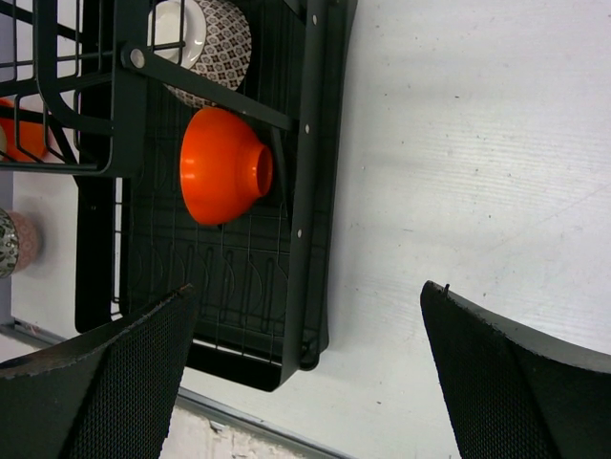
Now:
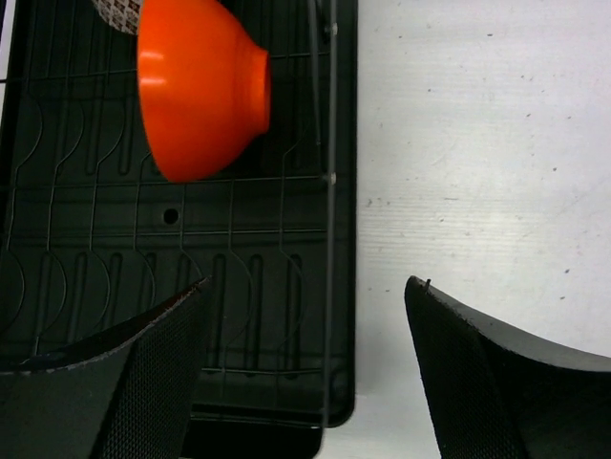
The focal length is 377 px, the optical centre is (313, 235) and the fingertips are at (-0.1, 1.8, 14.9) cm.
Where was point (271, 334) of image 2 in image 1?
[276, 309]
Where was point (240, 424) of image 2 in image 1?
[252, 360]
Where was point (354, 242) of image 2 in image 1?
[327, 260]
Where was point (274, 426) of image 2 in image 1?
[268, 364]
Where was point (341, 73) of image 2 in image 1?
[326, 135]
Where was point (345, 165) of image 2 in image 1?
[325, 206]
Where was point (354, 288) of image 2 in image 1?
[326, 287]
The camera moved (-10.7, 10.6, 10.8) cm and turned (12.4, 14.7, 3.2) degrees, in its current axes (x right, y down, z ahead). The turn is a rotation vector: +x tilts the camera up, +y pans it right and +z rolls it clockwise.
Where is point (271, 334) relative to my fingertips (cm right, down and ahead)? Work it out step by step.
In image 1: (276, 309)
Lens distortion: small
Corrected for the turn = (276, 309) rotated by (-12.4, -14.7, -3.2) degrees = (174, 412)
Parallax in x = 174 − 271 = -97 px
Pixels from centre = 174 − 313 = -139 px
Depth = (focal length × move right − pixels from centre × move ahead) / parallax = (377 × (-10.7) − (-139) × 10.8) / (-97) = (-4033.9 − (-1501.2)) / (-97) = -2532.7 / (-97) = 26.1 cm
Right of the camera = (x − centre x) × depth / focal length = (271 − 313) × 26.1 / 377 = -2.9 cm
Down from the camera = (y − centre y) × depth / focal length = (334 − 235) × 26.1 / 377 = 6.9 cm
Offset = (right, down, depth) − fingertips = (-2.9, 6.9, 26.1) − (-0.1, 1.8, 14.9) = (-2.8, 5.1, 11.2) cm
Between the fingers? no
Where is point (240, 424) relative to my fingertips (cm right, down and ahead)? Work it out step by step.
In image 1: (252, 360)
Lens distortion: small
Corrected for the turn = (252, 360) rotated by (-12.4, -14.7, -3.2) degrees = (144, 482)
Parallax in x = 144 − 240 = -96 px
Pixels from centre = 144 − 313 = -169 px
Depth = (focal length × move right − pixels from centre × move ahead) / parallax = (377 × (-10.7) − (-169) × 10.8) / (-96) = (-4033.9 − (-1825.2)) / (-96) = -2208.7 / (-96) = 23.0 cm
Right of the camera = (x − centre x) × depth / focal length = (240 − 313) × 23.0 / 377 = -4.5 cm
Down from the camera = (y − centre y) × depth / focal length = (424 − 235) × 23.0 / 377 = 11.5 cm
Offset = (right, down, depth) − fingertips = (-4.5, 11.5, 23.0) − (-0.1, 1.8, 14.9) = (-4.4, 9.7, 8.1) cm
Between the fingers? no
